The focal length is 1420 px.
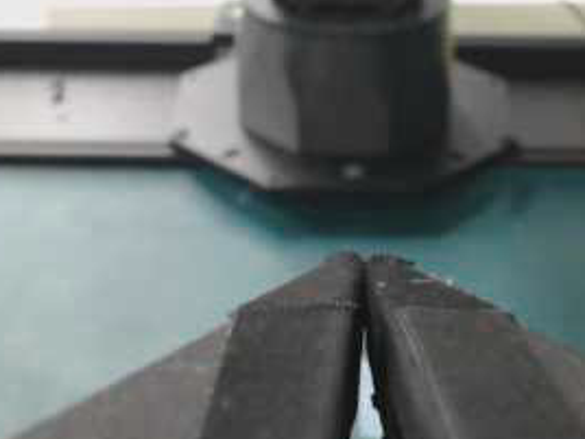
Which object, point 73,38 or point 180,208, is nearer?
point 180,208

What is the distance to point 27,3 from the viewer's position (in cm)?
282.5

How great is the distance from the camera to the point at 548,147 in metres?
0.820

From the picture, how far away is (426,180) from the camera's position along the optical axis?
731mm

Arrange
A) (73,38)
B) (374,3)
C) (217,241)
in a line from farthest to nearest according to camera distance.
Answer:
(73,38), (217,241), (374,3)

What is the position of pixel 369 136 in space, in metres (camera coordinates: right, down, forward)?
(0.039, -0.042, 0.719)

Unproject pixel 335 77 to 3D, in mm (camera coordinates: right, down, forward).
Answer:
(21, -70, 698)

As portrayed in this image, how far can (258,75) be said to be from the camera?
725mm

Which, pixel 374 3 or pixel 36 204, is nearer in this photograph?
pixel 374 3

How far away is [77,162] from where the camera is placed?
0.802 m

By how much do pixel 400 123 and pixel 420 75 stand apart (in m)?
0.027

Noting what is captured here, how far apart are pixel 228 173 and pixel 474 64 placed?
24.3 cm

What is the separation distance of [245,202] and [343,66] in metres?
0.108

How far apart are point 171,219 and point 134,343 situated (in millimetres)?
115

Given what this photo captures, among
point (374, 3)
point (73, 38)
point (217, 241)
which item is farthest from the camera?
point (73, 38)

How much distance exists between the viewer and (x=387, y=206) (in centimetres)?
76.0

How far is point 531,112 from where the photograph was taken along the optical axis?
86.8cm

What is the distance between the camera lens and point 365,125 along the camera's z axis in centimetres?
71.5

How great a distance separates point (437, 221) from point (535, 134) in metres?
0.127

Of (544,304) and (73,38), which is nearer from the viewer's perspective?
(544,304)

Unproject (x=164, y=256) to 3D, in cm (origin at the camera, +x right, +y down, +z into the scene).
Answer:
(-6.4, 1.9, 71.3)

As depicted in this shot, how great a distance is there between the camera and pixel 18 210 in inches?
29.73

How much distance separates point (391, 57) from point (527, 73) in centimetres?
24.9
